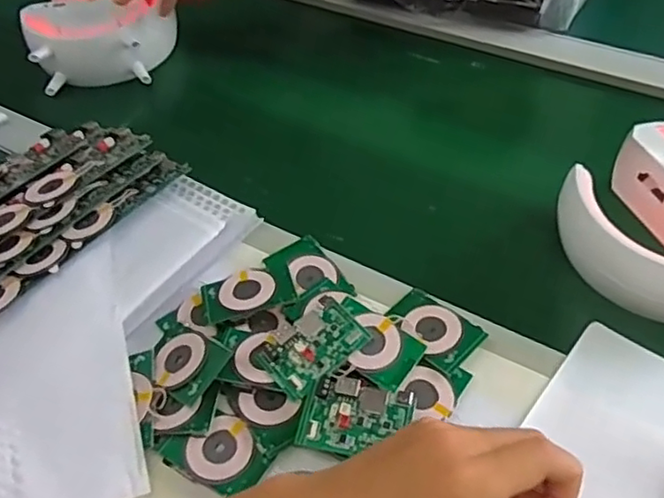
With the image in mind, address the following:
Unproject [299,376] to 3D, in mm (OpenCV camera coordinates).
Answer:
(-19, 76, 375)

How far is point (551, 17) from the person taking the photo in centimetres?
61.4

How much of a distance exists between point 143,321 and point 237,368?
0.265 feet

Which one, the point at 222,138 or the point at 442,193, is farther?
the point at 442,193

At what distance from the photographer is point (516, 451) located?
0.849ft

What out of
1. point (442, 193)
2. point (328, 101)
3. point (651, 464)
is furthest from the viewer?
point (442, 193)

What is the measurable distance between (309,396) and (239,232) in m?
0.146

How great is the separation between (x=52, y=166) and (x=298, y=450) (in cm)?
30.4

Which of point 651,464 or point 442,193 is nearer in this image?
point 651,464

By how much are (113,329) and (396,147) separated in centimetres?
61.1

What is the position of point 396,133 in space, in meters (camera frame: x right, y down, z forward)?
(0.094, -0.169, 0.918)

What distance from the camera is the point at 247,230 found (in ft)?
1.532

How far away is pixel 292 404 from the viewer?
375mm

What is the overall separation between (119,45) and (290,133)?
0.918ft

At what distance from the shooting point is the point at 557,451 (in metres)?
0.264

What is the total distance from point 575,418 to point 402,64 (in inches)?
24.30

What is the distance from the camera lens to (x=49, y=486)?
344 mm

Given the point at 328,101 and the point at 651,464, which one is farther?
the point at 328,101

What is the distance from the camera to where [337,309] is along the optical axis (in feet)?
1.308

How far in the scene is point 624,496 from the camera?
33.6 cm

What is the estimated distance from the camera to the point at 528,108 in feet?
3.013

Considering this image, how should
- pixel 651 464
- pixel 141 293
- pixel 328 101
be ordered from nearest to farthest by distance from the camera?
pixel 651 464 < pixel 141 293 < pixel 328 101

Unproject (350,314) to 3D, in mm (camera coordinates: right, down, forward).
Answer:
(12, 42, 398)
